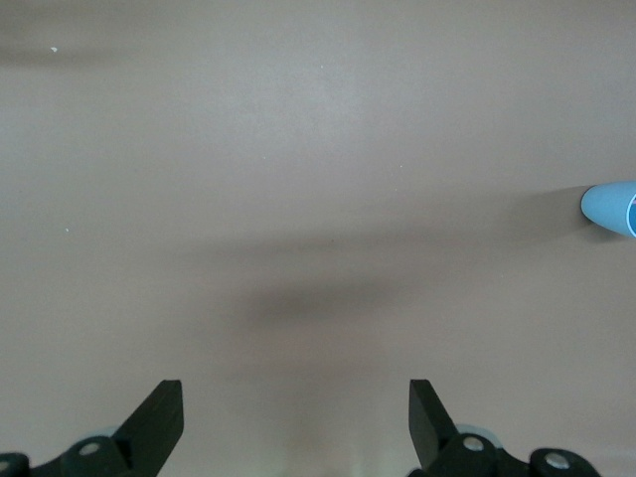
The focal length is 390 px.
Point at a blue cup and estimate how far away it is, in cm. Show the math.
Location: (608, 204)
Edges: (608, 184), (608, 229)
Span in the image = 229 − 184 = 45 px
Actual span ≈ 6.2 cm
Depth = focal length × actual span / span in the image = 390 × 6.2 / 45 = 53.7 cm
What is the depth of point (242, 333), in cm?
61.6
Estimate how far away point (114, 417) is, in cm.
65.0
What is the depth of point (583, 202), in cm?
56.7
